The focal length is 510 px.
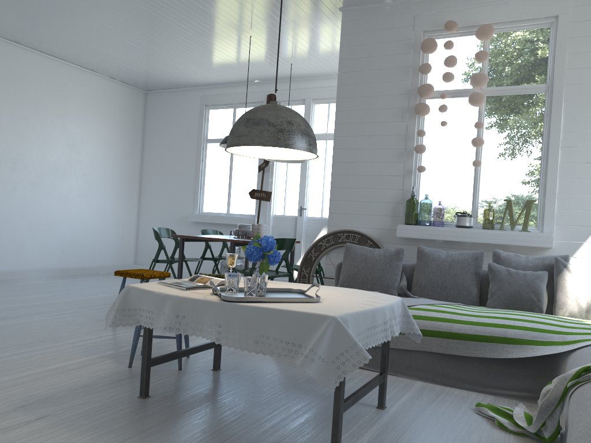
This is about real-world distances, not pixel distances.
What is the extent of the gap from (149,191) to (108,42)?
133 inches

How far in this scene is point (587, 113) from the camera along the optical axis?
4.76 metres

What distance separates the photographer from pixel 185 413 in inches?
118

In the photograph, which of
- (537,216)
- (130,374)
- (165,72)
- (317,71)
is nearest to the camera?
(130,374)

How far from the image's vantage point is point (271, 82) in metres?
9.04

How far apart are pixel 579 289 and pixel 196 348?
10.1 ft

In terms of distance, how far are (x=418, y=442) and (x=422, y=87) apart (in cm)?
372

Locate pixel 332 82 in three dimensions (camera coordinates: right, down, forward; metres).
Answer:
(0.61, -2.48, 8.52)

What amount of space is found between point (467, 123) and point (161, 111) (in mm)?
6725

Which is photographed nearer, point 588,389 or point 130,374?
point 588,389

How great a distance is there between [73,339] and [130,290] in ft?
6.22

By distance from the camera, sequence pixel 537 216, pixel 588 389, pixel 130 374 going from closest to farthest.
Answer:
pixel 588 389
pixel 130 374
pixel 537 216

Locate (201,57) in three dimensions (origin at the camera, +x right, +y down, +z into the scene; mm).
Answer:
(-1477, -2716, 8010)

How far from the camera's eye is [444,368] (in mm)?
3894

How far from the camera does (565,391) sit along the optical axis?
264 cm

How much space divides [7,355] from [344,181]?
3.71m

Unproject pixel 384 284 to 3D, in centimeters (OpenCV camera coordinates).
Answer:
(85, 51, 490)

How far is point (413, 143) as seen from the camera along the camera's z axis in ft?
18.0

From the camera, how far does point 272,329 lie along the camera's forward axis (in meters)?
2.62

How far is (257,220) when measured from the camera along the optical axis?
8.86 meters

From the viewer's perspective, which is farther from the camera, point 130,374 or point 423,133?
point 423,133

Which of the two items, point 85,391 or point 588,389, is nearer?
point 588,389

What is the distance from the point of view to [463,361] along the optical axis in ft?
12.6
